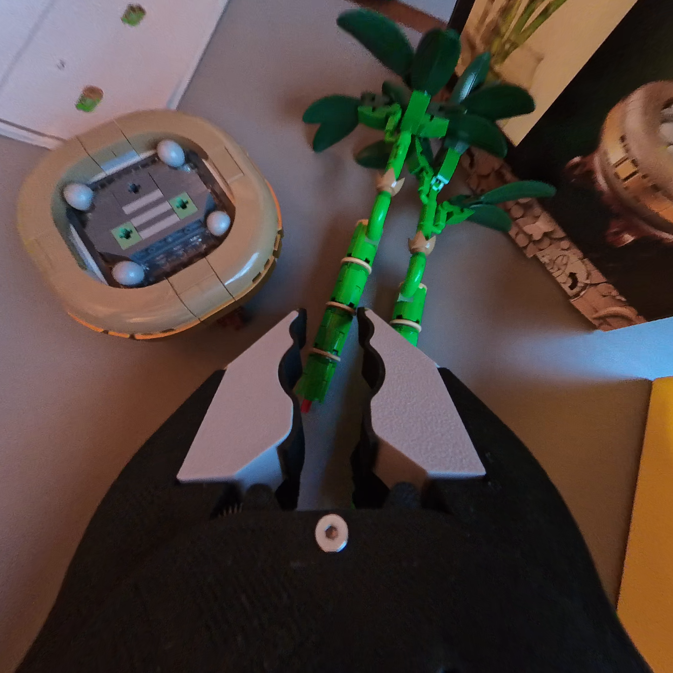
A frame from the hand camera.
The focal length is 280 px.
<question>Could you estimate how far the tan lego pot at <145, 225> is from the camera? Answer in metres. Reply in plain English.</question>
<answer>That's 0.111 meters.</answer>
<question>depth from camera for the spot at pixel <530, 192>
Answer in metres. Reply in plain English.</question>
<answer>Estimated at 0.147 meters.</answer>
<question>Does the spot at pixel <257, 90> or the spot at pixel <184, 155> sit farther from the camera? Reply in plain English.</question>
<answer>The more distant is the spot at pixel <257, 90>.</answer>
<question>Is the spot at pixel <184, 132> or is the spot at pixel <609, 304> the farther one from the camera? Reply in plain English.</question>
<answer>The spot at pixel <609, 304> is the more distant one.</answer>
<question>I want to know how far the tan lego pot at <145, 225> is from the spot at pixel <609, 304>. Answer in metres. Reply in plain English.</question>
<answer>Around 0.234 meters.</answer>
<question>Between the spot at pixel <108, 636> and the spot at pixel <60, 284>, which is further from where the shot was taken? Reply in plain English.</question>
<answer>It's the spot at pixel <60, 284>.</answer>
